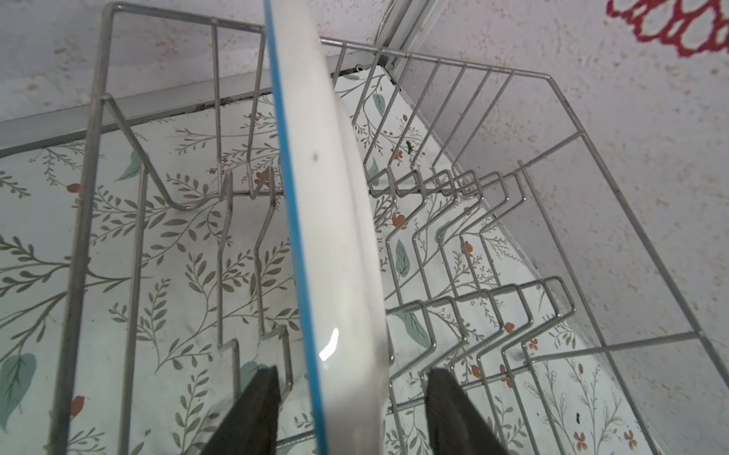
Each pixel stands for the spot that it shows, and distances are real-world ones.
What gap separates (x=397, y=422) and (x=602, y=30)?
1.143 ft

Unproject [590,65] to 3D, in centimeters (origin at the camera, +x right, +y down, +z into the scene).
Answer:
(21.0, -14.2, 30.8)

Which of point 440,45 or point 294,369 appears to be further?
point 440,45

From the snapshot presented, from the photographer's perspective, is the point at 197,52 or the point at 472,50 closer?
the point at 197,52

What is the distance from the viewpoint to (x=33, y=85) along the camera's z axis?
0.230m

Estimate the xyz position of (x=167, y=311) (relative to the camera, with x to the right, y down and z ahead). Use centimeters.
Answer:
(-12.5, 5.0, 21.5)

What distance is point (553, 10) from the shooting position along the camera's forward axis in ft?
1.014

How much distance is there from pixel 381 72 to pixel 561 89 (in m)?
0.193

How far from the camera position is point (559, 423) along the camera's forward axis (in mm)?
303

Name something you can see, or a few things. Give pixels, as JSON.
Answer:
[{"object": "round white plate", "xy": [334, 215]}]

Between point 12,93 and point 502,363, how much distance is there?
0.426 m

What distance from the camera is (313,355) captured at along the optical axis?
5.9 cm

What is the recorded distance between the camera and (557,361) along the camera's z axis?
0.328m

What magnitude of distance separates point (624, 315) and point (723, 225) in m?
0.129

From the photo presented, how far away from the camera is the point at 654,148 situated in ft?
0.993

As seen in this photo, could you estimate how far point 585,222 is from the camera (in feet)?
1.220

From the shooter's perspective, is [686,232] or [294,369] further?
[686,232]

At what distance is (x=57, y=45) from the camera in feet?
0.722
